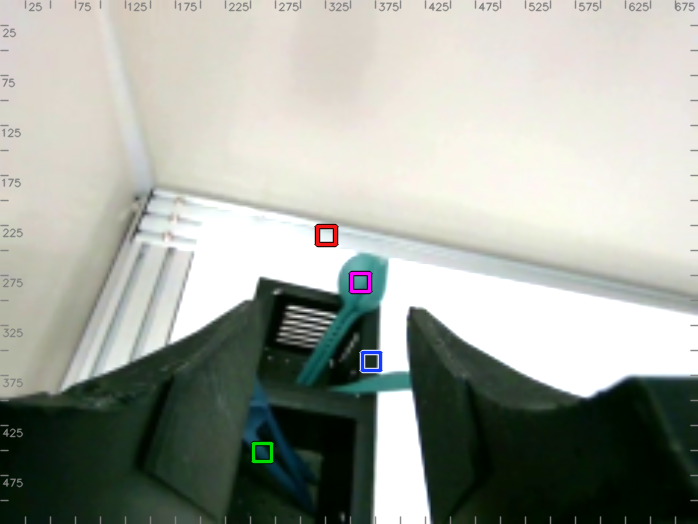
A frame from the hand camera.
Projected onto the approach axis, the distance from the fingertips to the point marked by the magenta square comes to 12.7 centimetres.
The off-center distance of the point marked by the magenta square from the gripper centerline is 1.4 centimetres right.
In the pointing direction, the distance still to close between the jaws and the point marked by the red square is 32.3 centimetres.
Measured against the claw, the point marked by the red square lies left.
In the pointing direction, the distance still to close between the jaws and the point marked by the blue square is 7.4 centimetres.
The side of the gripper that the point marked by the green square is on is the left.
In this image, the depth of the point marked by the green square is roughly 27.9 centimetres.
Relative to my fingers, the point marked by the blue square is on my right.
